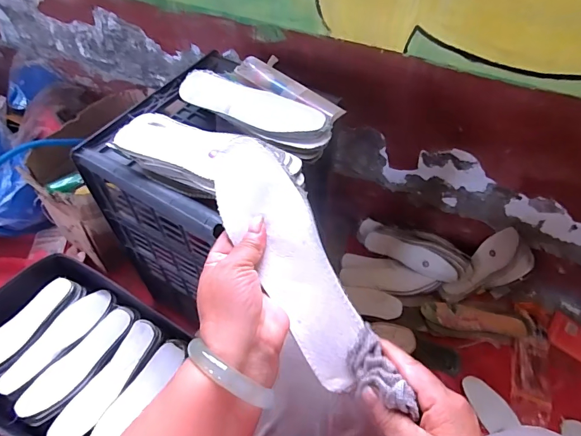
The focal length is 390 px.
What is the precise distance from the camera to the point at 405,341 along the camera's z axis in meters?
0.859

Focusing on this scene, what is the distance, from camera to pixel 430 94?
0.722 meters

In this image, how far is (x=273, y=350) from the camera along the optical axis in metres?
0.292

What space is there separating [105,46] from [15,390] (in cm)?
78.7

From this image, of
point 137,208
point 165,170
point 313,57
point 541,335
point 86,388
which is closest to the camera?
point 165,170

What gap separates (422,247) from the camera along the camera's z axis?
0.943m

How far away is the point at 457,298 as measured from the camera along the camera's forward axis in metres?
0.932

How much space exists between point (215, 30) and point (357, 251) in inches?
23.90

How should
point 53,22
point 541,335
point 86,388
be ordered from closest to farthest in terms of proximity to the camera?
point 86,388
point 541,335
point 53,22

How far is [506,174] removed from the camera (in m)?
0.779

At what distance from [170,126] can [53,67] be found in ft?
2.783

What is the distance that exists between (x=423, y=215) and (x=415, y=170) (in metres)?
0.148

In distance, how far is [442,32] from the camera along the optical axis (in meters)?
0.639

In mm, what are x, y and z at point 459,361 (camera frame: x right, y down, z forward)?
(364, 309, 851)

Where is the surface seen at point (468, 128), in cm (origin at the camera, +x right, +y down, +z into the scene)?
(33.4, -16.8, 73.8)

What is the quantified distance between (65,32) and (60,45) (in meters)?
0.063

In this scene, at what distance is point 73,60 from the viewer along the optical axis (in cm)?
108.2

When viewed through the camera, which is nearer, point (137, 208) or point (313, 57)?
point (137, 208)

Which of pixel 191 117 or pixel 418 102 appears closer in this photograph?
pixel 191 117

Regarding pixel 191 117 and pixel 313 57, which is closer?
pixel 191 117

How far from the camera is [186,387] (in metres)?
0.267

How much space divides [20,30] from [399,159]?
1093 mm

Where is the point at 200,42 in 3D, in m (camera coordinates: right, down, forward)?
(-0.198, -0.385, 0.868)
